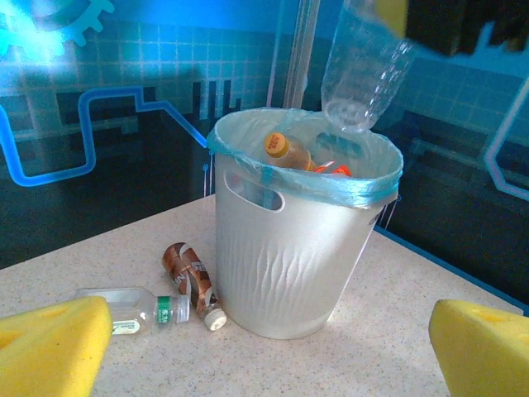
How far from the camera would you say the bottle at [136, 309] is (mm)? 469 mm
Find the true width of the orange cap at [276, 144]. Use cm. 3.0 cm
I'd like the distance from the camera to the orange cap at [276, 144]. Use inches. 16.1 in
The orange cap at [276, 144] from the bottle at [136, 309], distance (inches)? 12.3 in
